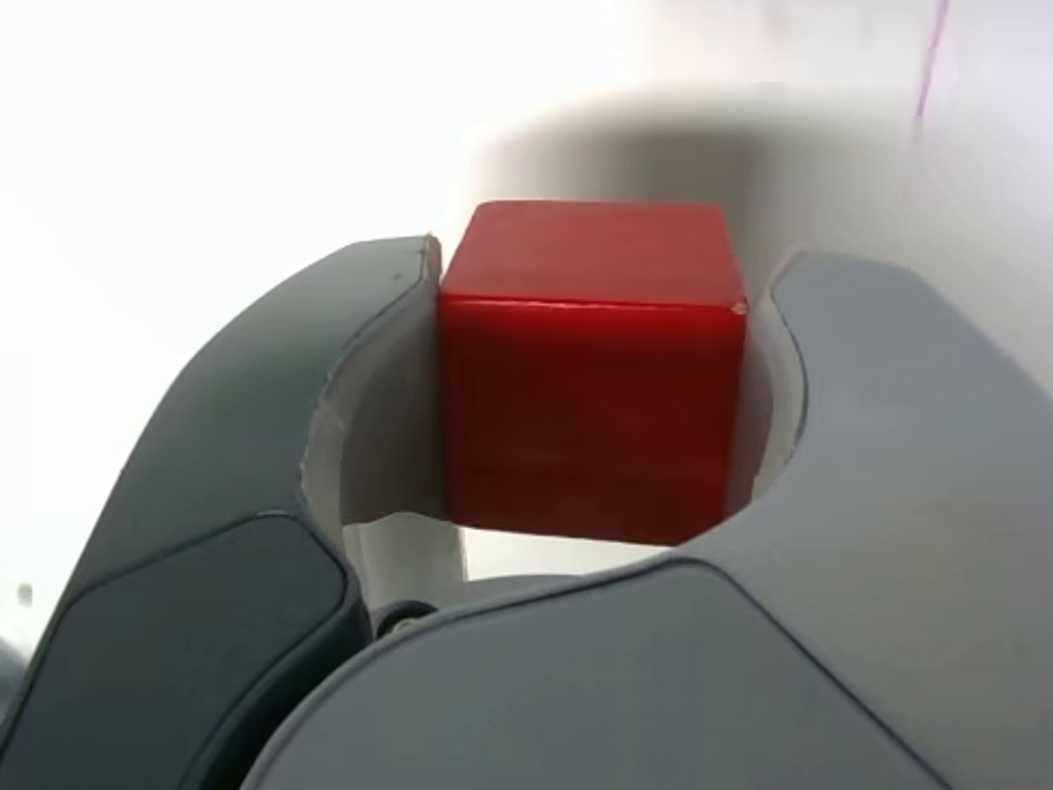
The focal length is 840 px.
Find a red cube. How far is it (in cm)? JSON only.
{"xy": [591, 317], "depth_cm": 10.6}
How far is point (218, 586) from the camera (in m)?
0.069
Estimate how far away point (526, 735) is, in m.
0.054
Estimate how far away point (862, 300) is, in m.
0.092
